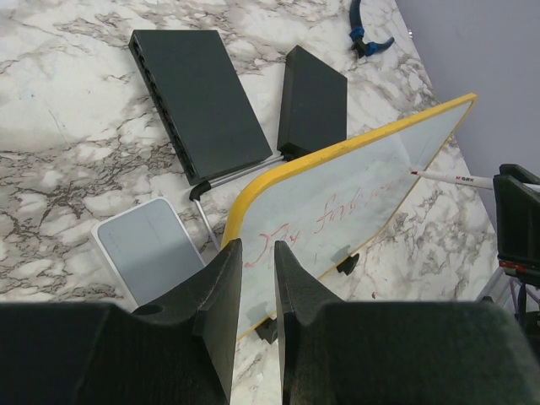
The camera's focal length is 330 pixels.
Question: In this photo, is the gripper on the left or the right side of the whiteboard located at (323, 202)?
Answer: left

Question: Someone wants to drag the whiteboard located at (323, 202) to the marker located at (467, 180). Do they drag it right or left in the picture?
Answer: right

